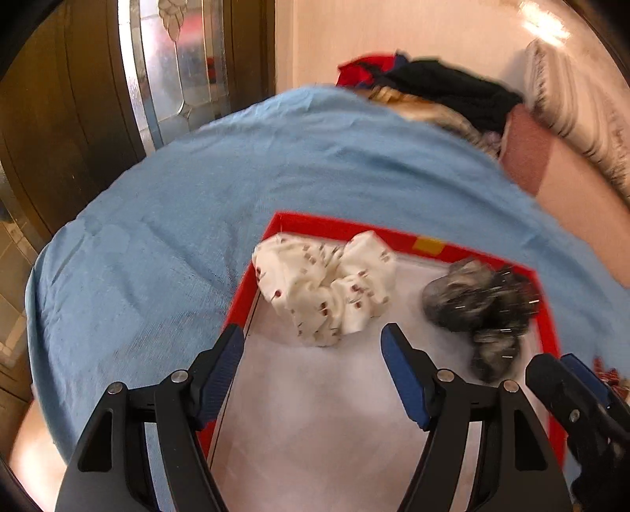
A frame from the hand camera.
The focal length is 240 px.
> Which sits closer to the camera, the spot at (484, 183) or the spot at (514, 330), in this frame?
That would be the spot at (514, 330).
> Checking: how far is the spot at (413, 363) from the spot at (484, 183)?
Around 38.9 centimetres.
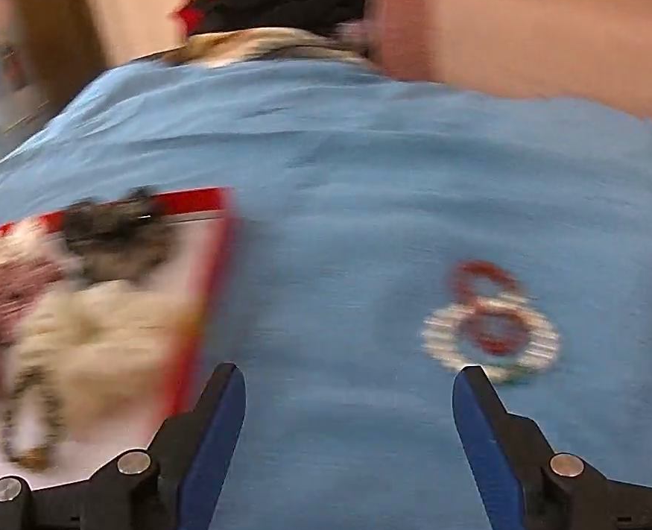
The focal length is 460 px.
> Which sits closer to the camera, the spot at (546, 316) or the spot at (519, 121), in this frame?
That would be the spot at (546, 316).
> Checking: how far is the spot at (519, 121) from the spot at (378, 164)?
Around 17.5 centimetres.
